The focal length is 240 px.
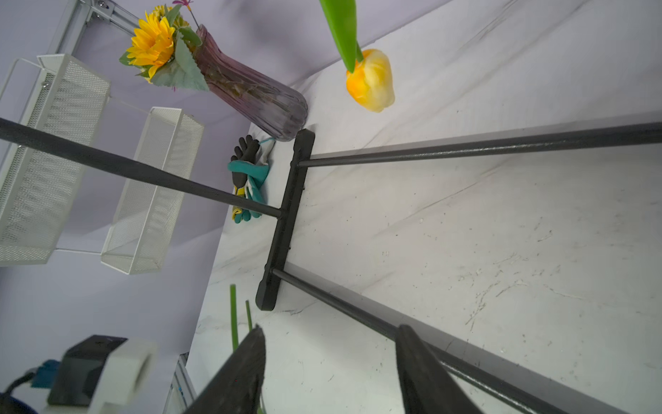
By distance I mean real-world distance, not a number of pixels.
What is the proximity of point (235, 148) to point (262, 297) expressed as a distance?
17.37 inches

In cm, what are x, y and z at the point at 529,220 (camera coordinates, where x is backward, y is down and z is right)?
(-20.5, 1.1, 16.8)

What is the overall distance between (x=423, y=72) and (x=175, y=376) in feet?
2.893

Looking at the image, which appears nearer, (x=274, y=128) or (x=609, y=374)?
(x=609, y=374)

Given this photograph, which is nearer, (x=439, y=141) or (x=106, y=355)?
(x=106, y=355)

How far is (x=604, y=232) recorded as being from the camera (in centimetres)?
17.5

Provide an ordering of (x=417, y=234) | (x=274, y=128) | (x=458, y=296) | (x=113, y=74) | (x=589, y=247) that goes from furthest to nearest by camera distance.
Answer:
(x=113, y=74), (x=274, y=128), (x=417, y=234), (x=458, y=296), (x=589, y=247)

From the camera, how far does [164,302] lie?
2.071 ft

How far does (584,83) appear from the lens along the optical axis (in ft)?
0.657

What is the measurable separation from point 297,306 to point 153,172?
0.266 meters

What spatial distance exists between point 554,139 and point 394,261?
0.585ft

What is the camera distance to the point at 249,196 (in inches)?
21.04

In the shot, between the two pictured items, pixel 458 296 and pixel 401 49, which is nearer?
pixel 458 296

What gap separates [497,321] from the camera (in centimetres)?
20.5

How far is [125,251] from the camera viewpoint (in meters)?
0.528

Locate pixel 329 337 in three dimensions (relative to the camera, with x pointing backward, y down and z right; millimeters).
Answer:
(-323, 163, -2)

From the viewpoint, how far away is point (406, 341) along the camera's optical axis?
0.085m

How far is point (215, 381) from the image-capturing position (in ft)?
0.224

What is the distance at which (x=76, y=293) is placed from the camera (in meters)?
0.519

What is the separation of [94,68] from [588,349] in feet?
2.817

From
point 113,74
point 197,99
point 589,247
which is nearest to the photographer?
point 589,247

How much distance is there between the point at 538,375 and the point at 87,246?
76.8 centimetres

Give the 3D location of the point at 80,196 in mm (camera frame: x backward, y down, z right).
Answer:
(-504, -20, -536)
